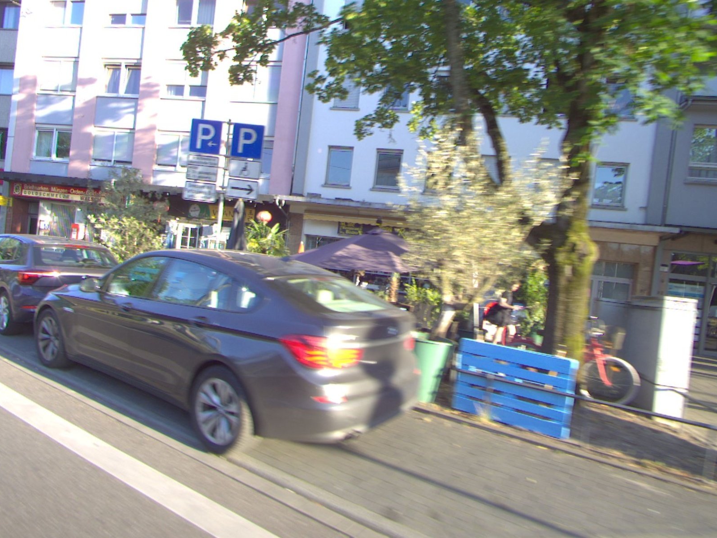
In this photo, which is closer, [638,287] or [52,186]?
[638,287]

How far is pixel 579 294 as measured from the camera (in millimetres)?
5516

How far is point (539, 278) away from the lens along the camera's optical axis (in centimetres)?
1209

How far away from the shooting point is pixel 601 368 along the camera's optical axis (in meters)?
5.84

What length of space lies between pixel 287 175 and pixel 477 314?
1260cm

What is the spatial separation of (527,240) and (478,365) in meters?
1.92

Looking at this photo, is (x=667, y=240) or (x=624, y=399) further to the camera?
(x=667, y=240)

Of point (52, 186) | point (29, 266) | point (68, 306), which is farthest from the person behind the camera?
point (52, 186)

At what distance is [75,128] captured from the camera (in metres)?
20.0

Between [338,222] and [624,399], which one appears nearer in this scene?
[624,399]

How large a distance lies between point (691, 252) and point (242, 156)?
14.7 meters

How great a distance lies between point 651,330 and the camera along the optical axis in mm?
5967

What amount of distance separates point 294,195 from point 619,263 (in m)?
12.1

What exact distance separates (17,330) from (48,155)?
18208mm

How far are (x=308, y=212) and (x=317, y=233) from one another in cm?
91

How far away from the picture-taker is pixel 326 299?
4270mm

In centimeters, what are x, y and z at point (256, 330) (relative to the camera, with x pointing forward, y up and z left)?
(340, -45, 78)

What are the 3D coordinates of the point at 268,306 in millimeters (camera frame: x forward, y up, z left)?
(3463, -282, 704)

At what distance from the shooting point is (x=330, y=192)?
17419mm

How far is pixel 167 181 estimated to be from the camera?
1903 centimetres

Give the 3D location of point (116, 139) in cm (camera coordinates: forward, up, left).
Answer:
(1976, 548, 1067)

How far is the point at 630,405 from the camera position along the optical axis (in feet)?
20.5

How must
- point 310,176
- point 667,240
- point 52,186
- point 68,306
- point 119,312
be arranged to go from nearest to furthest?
point 119,312 < point 68,306 < point 667,240 < point 310,176 < point 52,186
